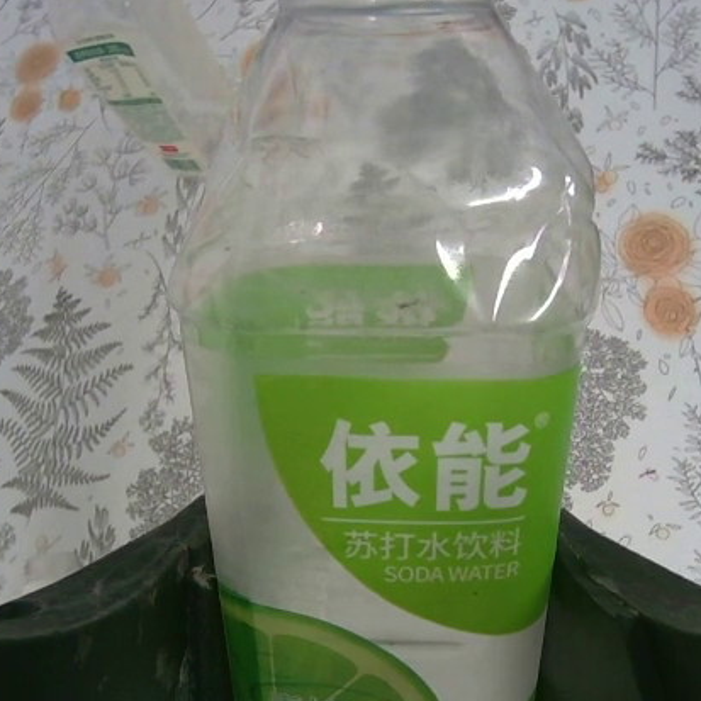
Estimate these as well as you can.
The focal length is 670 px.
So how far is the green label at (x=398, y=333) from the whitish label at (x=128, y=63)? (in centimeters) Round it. around 36 centimeters
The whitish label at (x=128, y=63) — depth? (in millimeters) around 364 millimeters
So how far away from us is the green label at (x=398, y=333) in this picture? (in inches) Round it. around 3 inches
